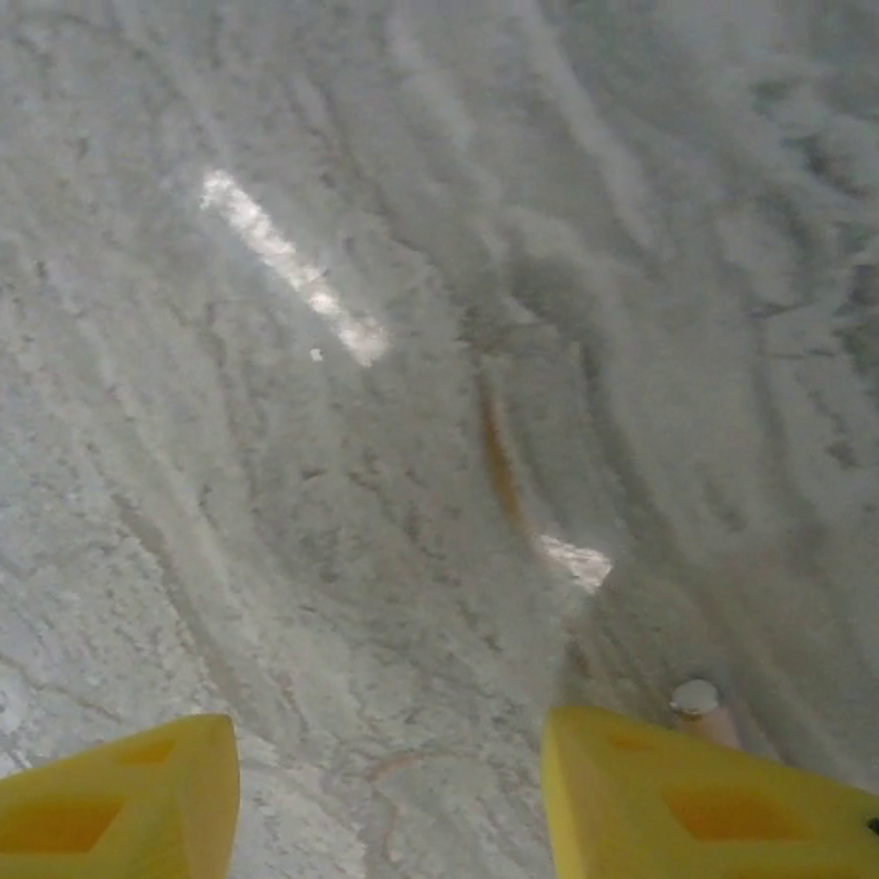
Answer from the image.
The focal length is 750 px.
What left-right and up-down translation of the end effector aligns it with the tiny pale earbud at (695, 699), leaving depth alone (mm)?
37 right and 7 up
